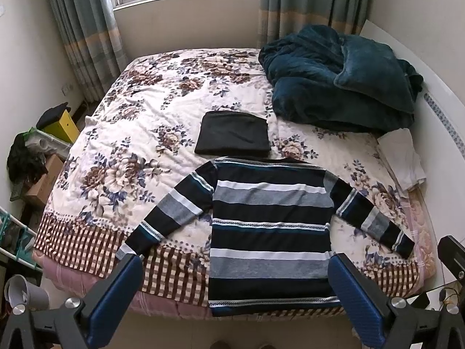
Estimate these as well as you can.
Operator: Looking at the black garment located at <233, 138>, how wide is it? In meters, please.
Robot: That'd be about 0.29 meters.
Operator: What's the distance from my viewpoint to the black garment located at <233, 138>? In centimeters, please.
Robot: I'd say 89 centimeters.
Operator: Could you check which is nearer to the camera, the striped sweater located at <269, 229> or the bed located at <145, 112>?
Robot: I'd say the striped sweater.
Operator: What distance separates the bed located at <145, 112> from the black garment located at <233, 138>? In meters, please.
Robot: Roughly 0.50 meters.
